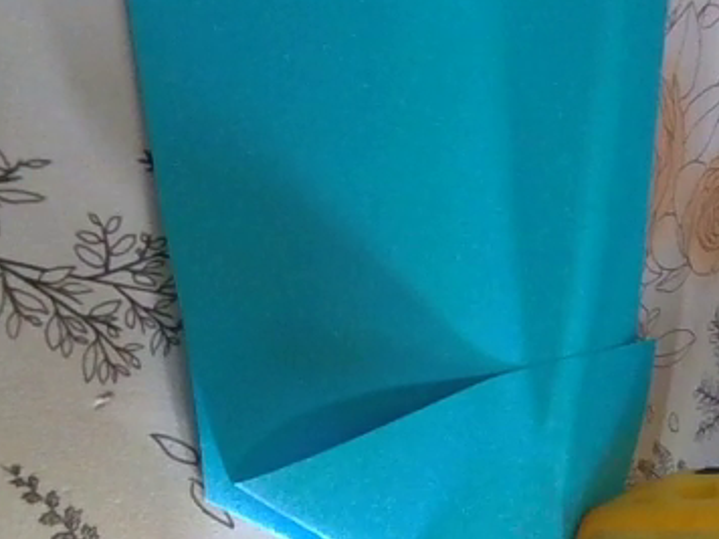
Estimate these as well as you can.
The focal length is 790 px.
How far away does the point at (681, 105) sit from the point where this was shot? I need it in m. It's 0.155 meters away.
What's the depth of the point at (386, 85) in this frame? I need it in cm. Depth: 10.7 centimeters.
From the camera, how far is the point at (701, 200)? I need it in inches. 6.6 inches, roughly.
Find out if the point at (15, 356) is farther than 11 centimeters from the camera No.
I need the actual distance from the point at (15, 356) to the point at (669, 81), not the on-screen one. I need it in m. That's roughly 0.126 meters.
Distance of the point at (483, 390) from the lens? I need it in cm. Depth: 13.0 centimeters.
